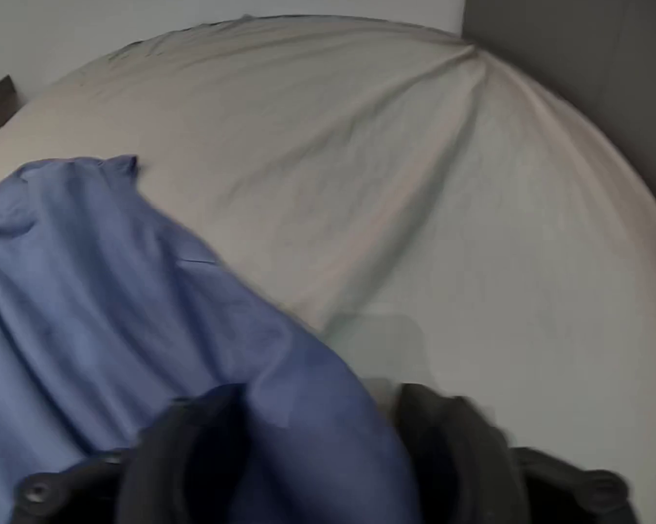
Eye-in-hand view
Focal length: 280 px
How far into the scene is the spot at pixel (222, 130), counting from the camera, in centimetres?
Its depth is about 18.3 centimetres.

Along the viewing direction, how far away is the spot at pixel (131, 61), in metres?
The spot at pixel (131, 61) sits about 0.374 metres away.

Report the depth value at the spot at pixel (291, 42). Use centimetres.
Somewhere near 32.1 centimetres.

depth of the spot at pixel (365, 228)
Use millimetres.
The camera is 132 millimetres from the spot at pixel (365, 228).

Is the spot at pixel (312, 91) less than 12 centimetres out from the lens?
no

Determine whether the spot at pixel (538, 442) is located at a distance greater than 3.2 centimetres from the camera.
yes

